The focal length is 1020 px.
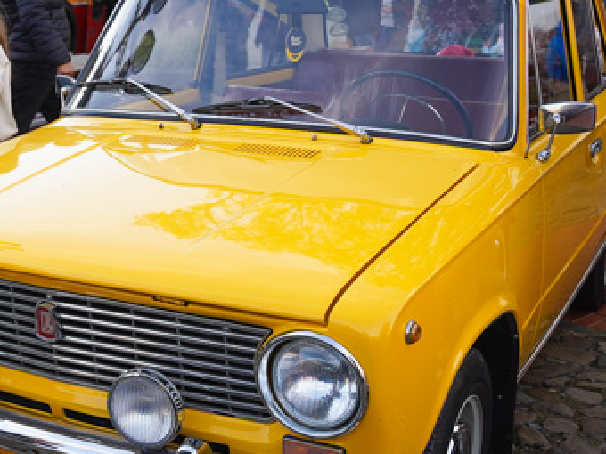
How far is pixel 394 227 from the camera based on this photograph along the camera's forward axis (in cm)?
280

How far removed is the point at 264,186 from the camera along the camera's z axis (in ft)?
10.2

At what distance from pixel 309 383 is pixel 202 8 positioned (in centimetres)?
200

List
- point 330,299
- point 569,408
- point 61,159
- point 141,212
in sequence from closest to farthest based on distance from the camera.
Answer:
point 330,299, point 141,212, point 61,159, point 569,408

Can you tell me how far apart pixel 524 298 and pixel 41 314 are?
1616mm

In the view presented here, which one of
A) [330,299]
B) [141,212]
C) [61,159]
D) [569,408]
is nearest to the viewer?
[330,299]

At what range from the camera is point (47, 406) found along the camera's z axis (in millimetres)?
2844

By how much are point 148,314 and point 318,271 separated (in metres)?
0.46

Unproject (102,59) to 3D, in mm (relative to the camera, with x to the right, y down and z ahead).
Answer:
(-813, -678, 4131)

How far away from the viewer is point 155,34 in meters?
4.05

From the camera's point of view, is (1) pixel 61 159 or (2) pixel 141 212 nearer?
(2) pixel 141 212

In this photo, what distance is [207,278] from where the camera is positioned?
252cm

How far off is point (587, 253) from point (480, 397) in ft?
5.99

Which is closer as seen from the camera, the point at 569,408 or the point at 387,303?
the point at 387,303

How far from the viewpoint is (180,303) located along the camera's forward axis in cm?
253

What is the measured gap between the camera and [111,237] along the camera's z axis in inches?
108

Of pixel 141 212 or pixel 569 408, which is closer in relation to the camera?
pixel 141 212

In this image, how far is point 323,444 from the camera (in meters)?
2.52

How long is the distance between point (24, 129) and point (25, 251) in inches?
157

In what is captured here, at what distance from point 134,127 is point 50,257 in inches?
47.2

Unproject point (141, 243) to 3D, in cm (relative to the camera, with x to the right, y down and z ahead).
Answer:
(-43, 4, 270)

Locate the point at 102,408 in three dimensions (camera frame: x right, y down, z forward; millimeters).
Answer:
(-548, 497, 2742)

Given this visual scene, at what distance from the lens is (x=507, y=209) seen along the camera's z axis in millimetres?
3186
